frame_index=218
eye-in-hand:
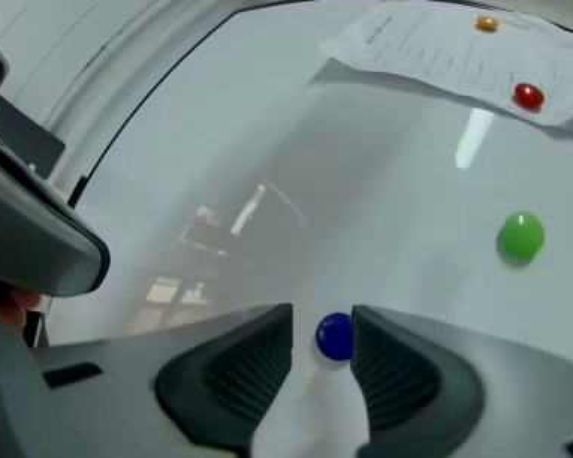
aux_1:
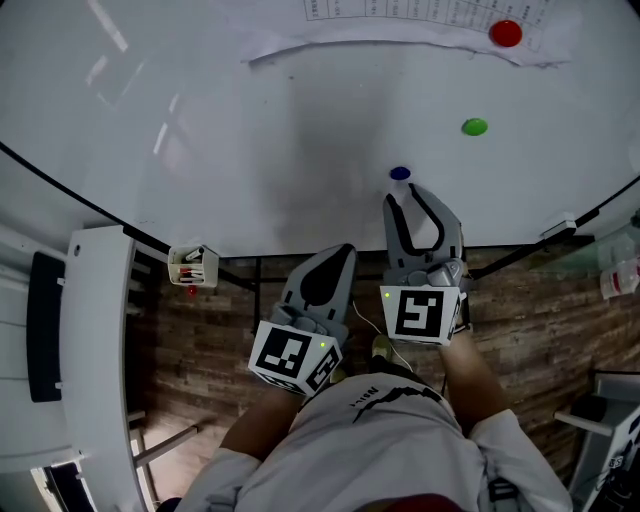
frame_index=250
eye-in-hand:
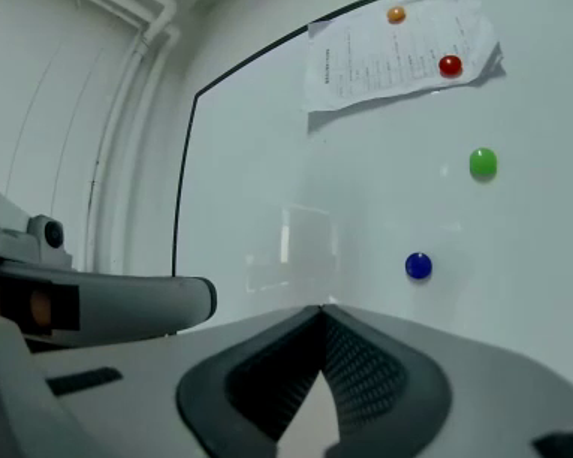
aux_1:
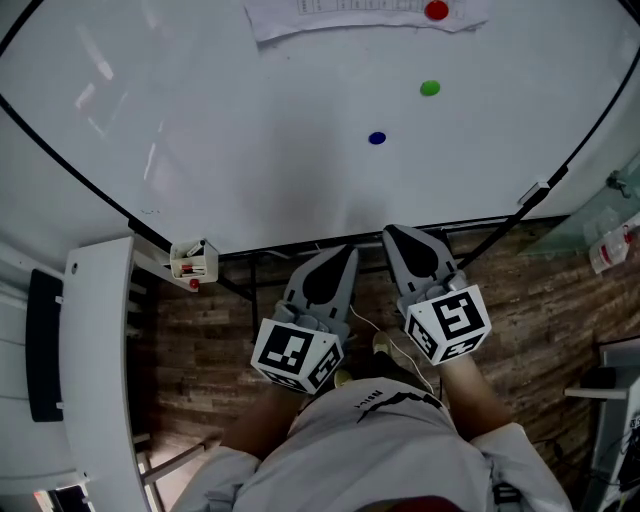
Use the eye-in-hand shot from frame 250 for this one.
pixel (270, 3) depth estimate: 103.3 cm.
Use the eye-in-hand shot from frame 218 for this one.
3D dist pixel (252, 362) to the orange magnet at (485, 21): 39.7 cm.
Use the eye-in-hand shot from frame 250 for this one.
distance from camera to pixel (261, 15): 106.6 cm.
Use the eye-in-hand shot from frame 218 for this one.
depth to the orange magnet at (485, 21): 14.2 cm.
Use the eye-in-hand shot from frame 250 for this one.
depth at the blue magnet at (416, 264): 22.4 cm.
